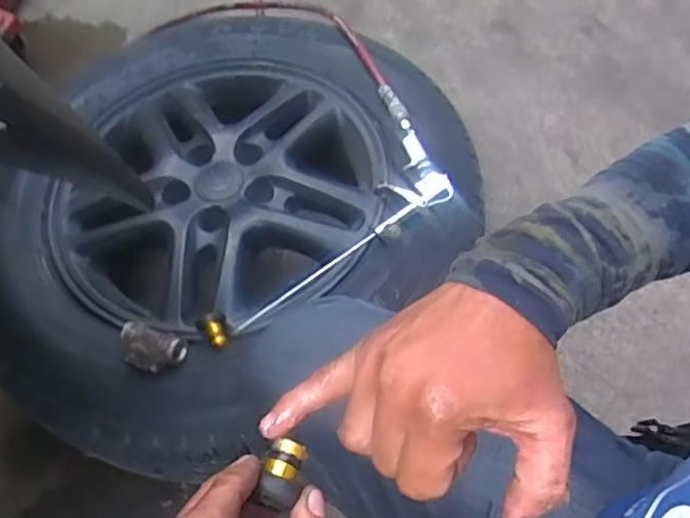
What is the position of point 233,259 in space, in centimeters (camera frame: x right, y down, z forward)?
(-13.6, 0.1, 77.5)

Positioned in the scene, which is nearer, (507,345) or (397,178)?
(507,345)

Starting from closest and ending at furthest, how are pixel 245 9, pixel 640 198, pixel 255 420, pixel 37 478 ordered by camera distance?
pixel 640 198, pixel 255 420, pixel 37 478, pixel 245 9

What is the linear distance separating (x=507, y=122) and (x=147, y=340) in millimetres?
760

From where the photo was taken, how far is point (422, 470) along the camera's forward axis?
283mm

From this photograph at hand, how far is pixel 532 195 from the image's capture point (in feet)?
3.352

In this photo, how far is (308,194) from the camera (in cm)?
81.3

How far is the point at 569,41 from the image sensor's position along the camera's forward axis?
1219 millimetres

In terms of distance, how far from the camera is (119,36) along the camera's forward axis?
1.395 metres

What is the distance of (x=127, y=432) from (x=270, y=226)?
0.281 meters

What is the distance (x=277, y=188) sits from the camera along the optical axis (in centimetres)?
81.9

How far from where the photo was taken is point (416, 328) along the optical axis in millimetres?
306

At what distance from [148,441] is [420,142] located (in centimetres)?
47.8

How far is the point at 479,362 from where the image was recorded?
0.931 ft

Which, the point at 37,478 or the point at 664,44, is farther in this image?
the point at 664,44

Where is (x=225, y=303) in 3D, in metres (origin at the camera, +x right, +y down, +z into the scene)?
(-0.142, 0.052, 0.749)

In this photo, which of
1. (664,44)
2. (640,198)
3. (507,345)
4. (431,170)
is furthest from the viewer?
(664,44)

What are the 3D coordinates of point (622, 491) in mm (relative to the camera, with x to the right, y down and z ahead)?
(204, 171, 443)

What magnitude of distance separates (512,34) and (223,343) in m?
0.931

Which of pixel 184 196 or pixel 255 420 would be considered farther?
pixel 184 196

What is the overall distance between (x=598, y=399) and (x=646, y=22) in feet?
2.578

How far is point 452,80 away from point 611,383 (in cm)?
65.0

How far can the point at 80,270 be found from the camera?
0.795 meters
